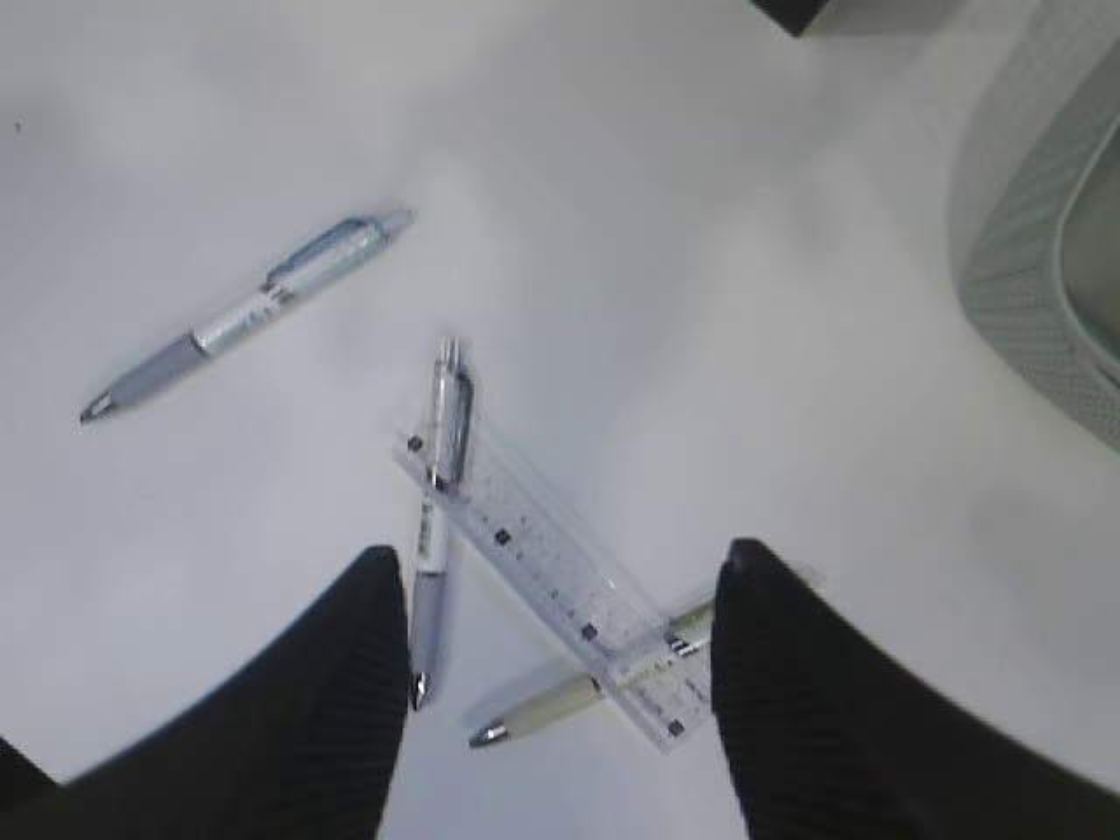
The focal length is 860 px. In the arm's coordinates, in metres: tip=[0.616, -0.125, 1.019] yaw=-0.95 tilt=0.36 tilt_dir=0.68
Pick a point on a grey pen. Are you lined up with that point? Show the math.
Grey pen: at (356, 240)
Where the gripper would land: (557, 411)
Error right in the picture ~ -0.079 m
Error up in the picture ~ 0.068 m
Picture right, in the arm's axes = (cos(yaw), sin(yaw)) = (cos(-0.95), sin(-0.95)) = (0.582, -0.813)
Picture up, in the arm's axes = (-sin(yaw), cos(yaw)) = (0.813, 0.582)
Move = error right * picture right + error up * picture up = -0.079 * (0.582, -0.813) + 0.068 * (0.813, 0.582) = (0.009, 0.104) m
New position = tip + move = (0.616, -0.125) + (0.009, 0.104) = (0.625, -0.021) m
Distance to move = sqrt(0.009**2 + 0.104**2) = 0.104 m
Lined up (within 0.02 m)? 0.104 >= 0.02, so no
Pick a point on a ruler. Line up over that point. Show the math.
Ruler: at (503, 508)
Where the gripper would land: (557, 411)
Error right in the picture ~ -0.022 m
Error up in the picture ~ -0.039 m
Picture right, in the arm's axes = (cos(yaw), sin(yaw)) = (cos(-0.95), sin(-0.95)) = (0.582, -0.813)
Picture up, in the arm's axes = (-sin(yaw), cos(yaw)) = (0.813, 0.582)
Move = error right * picture right + error up * picture up = -0.022 * (0.582, -0.813) + (-0.039) * (0.813, 0.582) = (-0.045, -0.005) m
New position = tip + move = (0.616, -0.125) + (-0.045, -0.005) = (0.571, -0.130) m
Distance to move = sqrt((-0.045)**2 + (-0.005)**2) = 0.045 m
Lined up already (within 0.02 m)? 0.045 >= 0.02, so no
